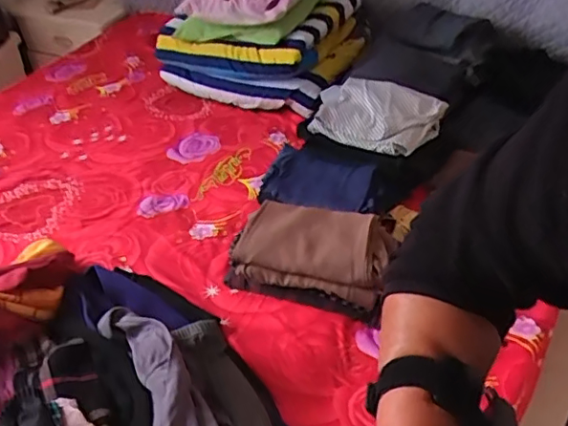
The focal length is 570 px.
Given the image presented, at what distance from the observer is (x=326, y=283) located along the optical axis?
3.360 ft

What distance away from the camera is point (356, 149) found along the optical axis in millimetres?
1285

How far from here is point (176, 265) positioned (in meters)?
1.192

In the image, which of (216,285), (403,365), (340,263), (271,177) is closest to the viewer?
(403,365)

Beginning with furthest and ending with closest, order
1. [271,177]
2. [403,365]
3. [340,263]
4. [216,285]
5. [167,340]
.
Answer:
[271,177]
[216,285]
[340,263]
[167,340]
[403,365]

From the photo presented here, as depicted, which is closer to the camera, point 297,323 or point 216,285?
point 297,323

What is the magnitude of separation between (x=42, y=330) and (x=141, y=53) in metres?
1.118

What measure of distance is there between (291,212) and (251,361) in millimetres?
300

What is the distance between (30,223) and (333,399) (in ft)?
2.789

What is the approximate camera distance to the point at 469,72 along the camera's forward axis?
1430 millimetres

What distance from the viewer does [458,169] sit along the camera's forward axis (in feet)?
4.353

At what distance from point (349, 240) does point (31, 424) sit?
0.586 metres

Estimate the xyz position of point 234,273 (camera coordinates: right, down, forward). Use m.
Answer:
(-0.096, 0.119, 1.121)

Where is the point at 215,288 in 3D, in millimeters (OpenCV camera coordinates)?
(-136, 151, 1143)

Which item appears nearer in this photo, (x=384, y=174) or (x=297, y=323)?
(x=297, y=323)

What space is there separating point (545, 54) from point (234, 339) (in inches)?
44.04

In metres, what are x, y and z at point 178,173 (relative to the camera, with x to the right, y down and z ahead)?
(-0.265, -0.099, 1.439)

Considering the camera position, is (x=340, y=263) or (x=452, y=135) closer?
(x=340, y=263)

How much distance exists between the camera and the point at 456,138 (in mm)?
1364

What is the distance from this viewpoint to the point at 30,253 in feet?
3.893

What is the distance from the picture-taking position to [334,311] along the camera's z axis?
1064 mm

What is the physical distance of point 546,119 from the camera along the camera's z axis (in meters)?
0.296

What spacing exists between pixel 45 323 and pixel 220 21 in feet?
2.766
